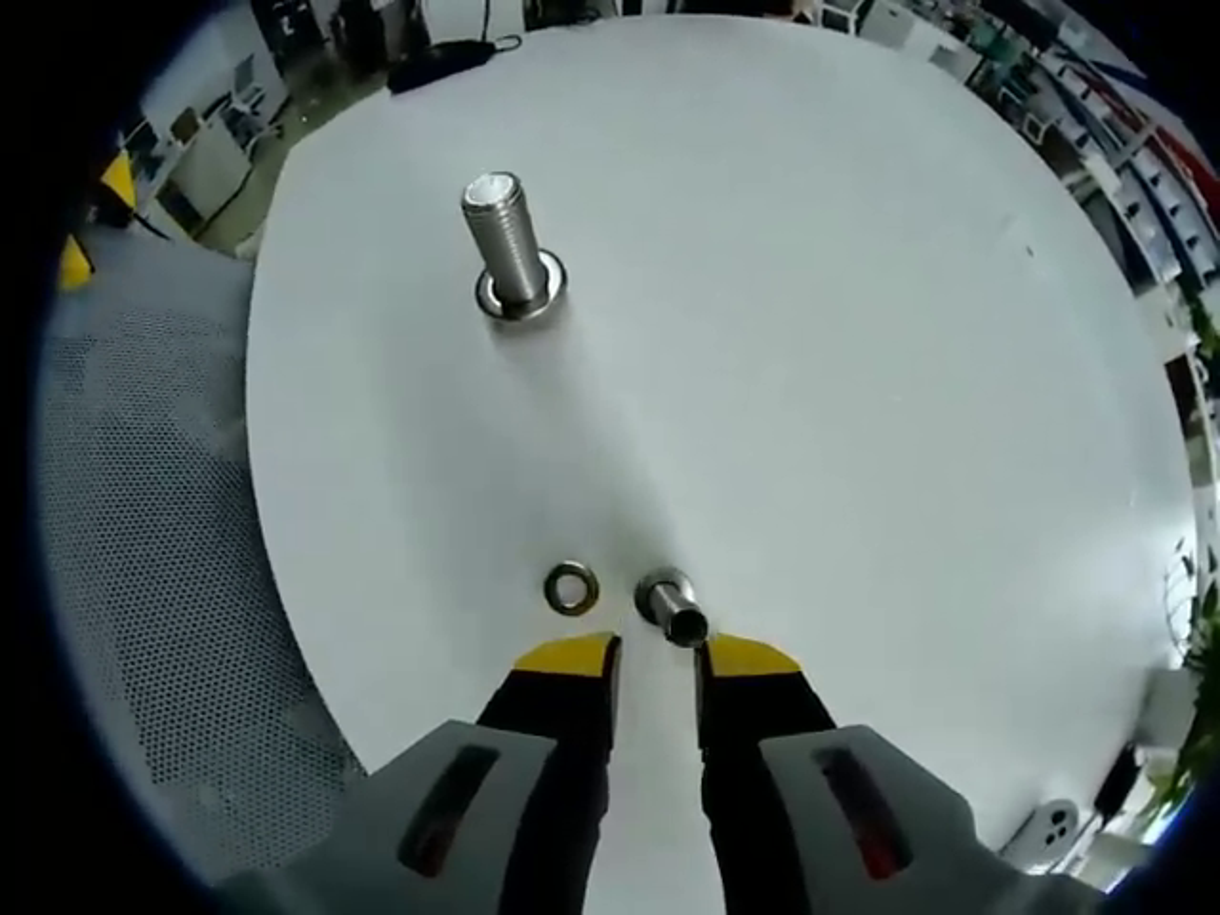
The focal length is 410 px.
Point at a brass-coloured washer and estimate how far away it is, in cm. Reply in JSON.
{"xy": [570, 588], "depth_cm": 13.2}
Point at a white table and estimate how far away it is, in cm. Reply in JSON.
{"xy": [820, 344], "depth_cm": 15.7}
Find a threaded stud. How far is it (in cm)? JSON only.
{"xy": [500, 233], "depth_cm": 10.2}
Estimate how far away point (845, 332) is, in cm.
15.9
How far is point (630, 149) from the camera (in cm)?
17.9
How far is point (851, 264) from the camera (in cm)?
16.9
